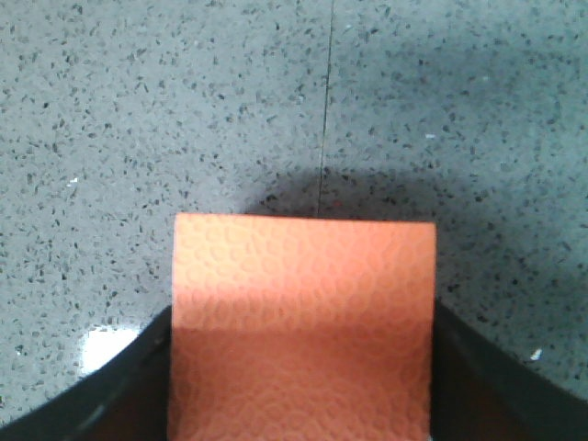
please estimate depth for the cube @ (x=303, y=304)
That's 102 mm.

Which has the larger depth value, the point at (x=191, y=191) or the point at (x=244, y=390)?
The point at (x=191, y=191) is the more distant one.

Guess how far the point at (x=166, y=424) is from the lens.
95 mm.

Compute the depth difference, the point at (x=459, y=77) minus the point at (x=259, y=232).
62 mm farther.

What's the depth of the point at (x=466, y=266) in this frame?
Close to 162 mm.

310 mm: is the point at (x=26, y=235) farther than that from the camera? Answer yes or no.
no

